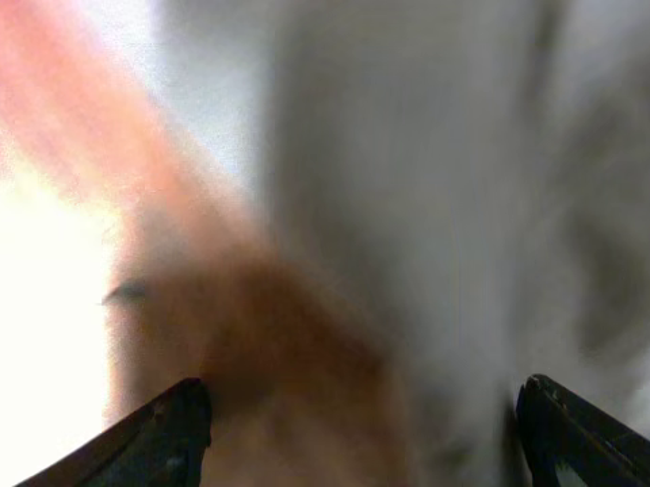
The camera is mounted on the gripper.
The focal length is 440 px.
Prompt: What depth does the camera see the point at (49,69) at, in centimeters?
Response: 8.6 centimeters.

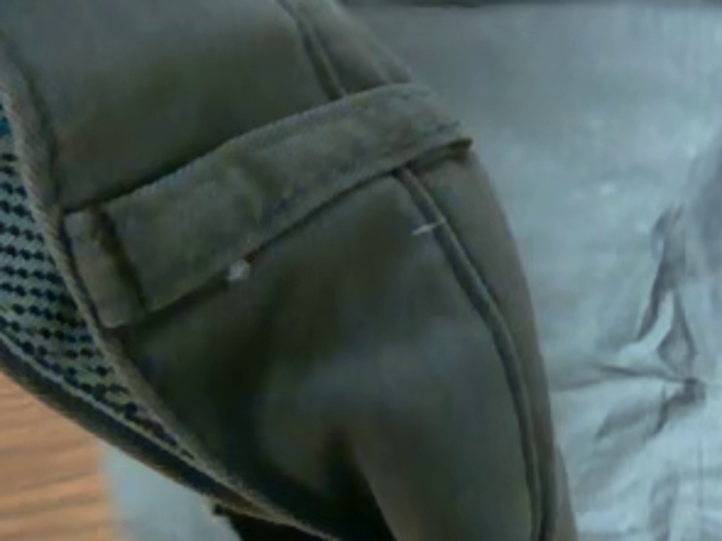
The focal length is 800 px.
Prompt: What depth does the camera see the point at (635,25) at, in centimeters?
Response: 32.0 centimeters.

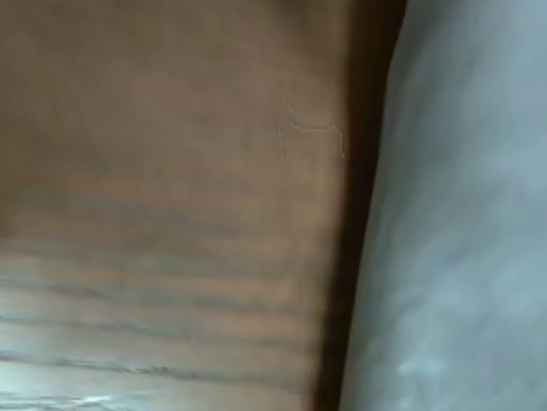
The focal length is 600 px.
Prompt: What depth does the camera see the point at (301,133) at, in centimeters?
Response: 16.2 centimeters.

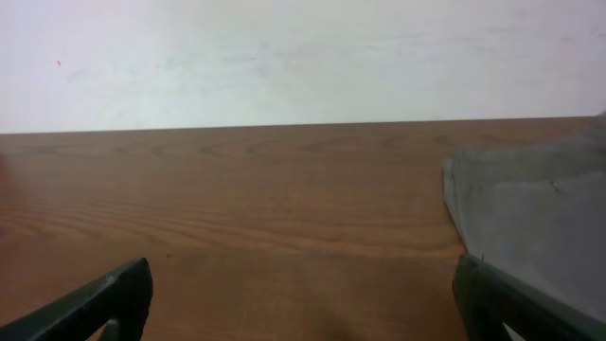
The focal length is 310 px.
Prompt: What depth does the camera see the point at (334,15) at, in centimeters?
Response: 51.3 centimeters.

